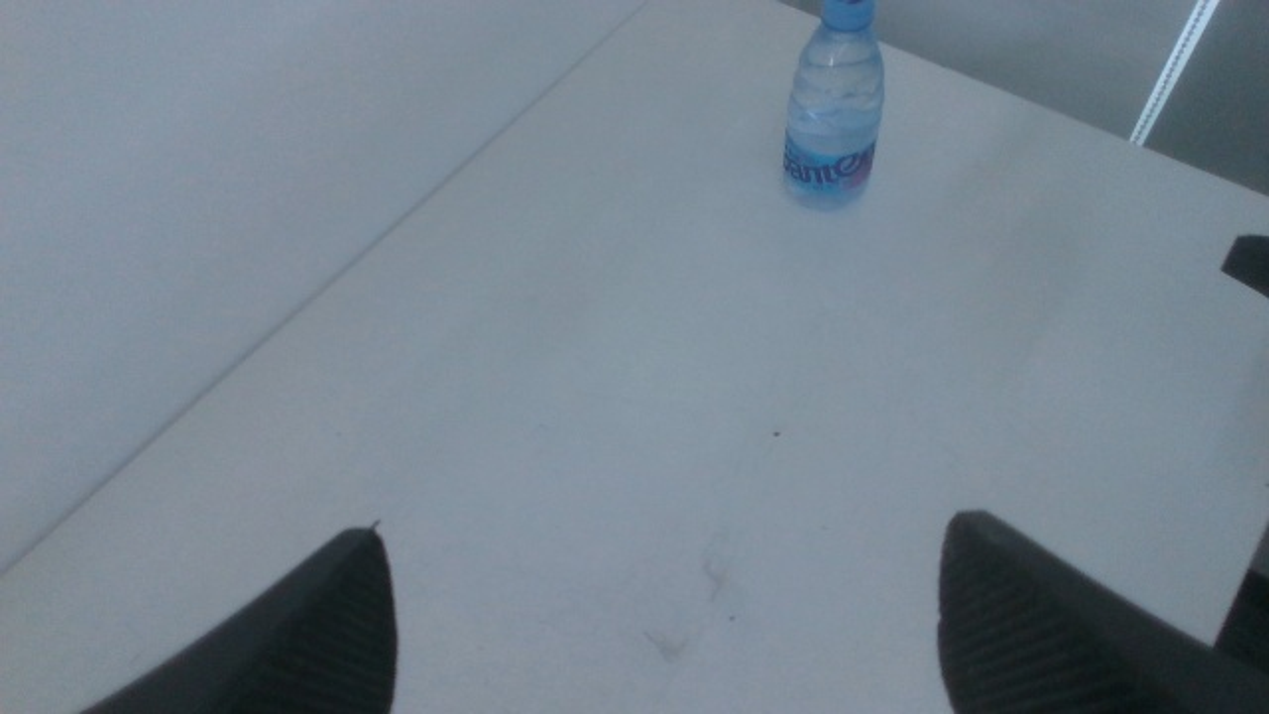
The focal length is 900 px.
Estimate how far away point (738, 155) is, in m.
0.729
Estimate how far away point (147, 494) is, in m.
0.620
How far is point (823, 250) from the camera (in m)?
0.663
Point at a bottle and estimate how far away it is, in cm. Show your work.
Position in the image: (839, 88)
Edges: (790, 100), (881, 106)
Span in pixels = sqrt((881 - 790)**2 + (106 - 100)**2) = 91 px
True span ~ 6.0 cm
Depth = focal length * true span / span in pixels = 900 * 6.0 / 91 = 59.3 cm
